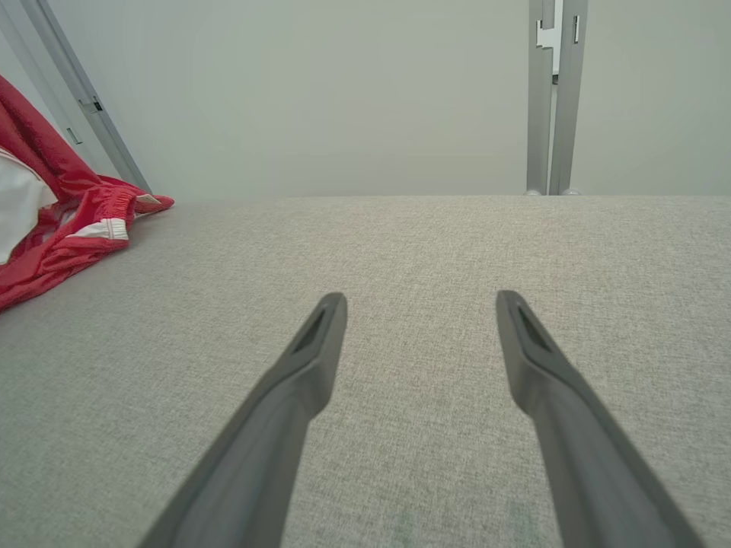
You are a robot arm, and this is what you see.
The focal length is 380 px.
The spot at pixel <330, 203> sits 471 mm from the camera.
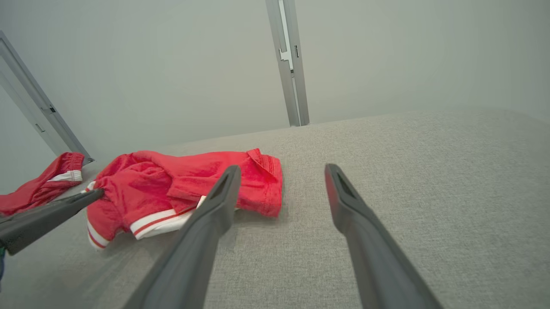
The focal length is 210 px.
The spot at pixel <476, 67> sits 609 mm from the camera.
